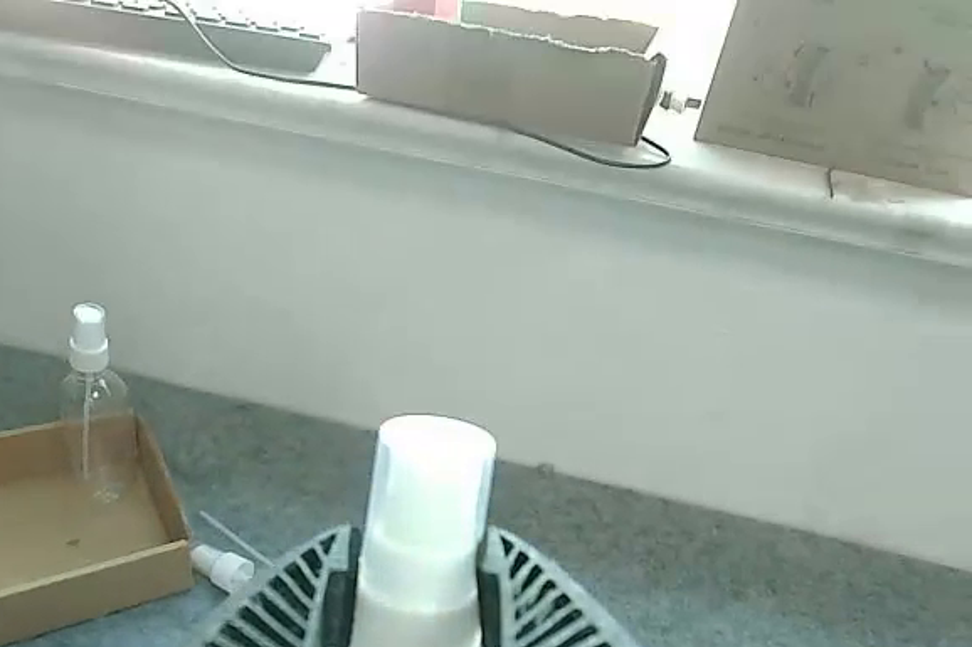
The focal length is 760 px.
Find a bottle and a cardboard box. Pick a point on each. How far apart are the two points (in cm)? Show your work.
Bottle: pixel (95, 407), depth ≈ 49.0 cm
Cardboard box: pixel (9, 555), depth ≈ 47.9 cm
Offset across the image ≈ 10.5 cm
Depth offset = 49.0 - 47.9 = 1.1 cm
Total distance = √(offset across the image² + depth offset²) = √(10.5² + 1.1²) = 10.6 cm
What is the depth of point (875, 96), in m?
0.453
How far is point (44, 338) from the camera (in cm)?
66.4
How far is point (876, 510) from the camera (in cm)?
57.8
